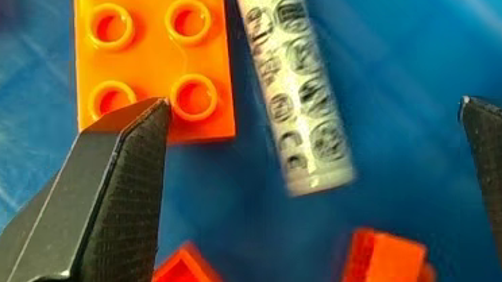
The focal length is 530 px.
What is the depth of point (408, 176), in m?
0.12
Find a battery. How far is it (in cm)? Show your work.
Position in the image: (305, 122)
Endpoints: (261, 85), (324, 68)
Size in pixels = √((324 - 261)² + (85 - 68)²) = 65 px
True size ≈ 1.4 cm
Depth = focal length × true size / size in pixels = 530 × 1.4 / 65 = 11.4 cm
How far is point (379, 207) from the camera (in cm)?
11.9
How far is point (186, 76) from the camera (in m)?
0.11
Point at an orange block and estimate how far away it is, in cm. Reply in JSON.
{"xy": [150, 15], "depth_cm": 11.1}
